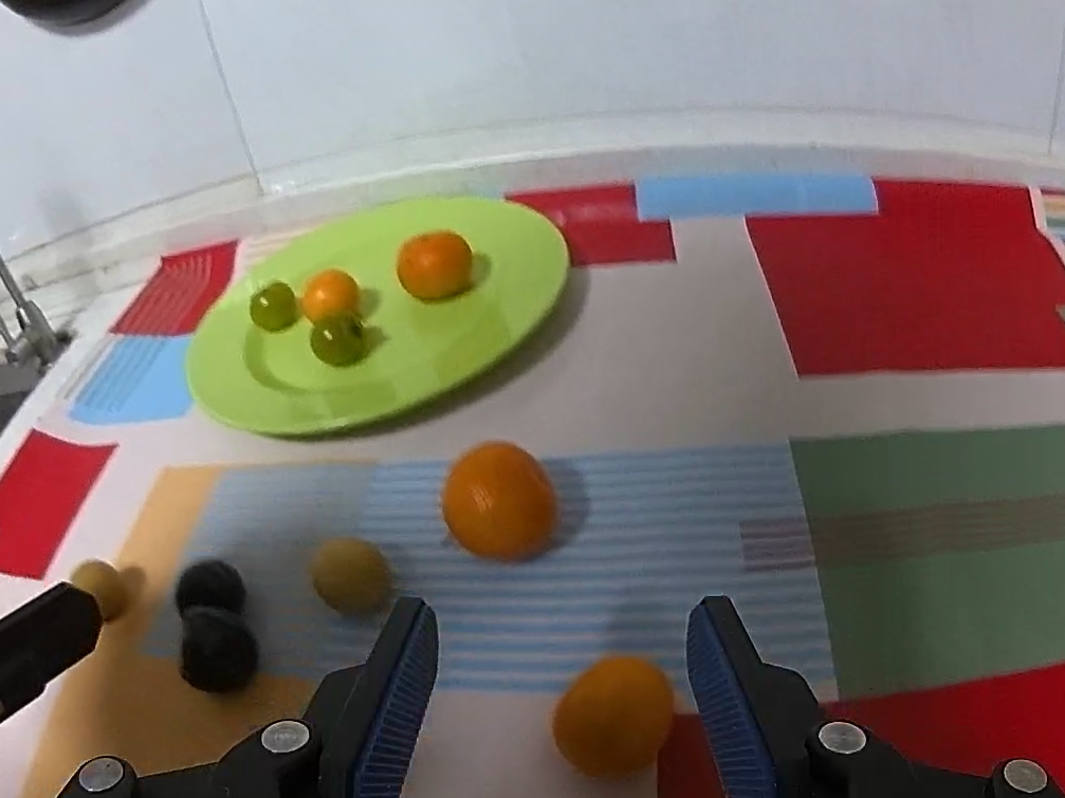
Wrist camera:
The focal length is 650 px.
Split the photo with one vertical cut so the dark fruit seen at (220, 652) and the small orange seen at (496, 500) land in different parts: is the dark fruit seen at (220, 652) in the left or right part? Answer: left
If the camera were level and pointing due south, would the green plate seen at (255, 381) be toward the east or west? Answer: east
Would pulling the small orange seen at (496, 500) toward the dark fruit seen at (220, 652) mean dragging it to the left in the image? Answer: yes
